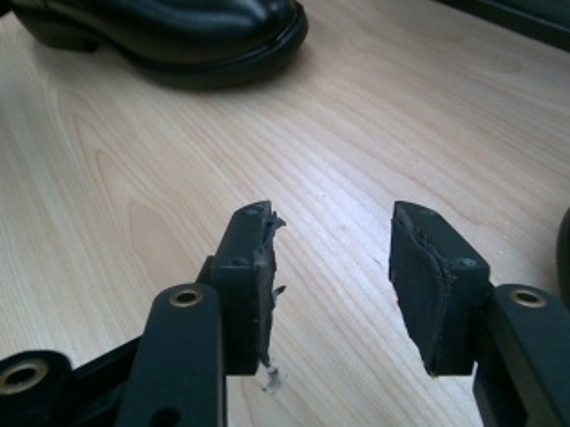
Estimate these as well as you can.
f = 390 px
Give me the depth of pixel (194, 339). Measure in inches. 2.4 inches
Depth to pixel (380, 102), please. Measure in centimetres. 23.3 centimetres
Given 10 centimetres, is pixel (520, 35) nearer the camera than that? Nope
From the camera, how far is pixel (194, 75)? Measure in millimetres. 264 millimetres
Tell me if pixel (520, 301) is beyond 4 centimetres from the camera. Yep
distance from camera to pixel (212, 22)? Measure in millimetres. 239 millimetres
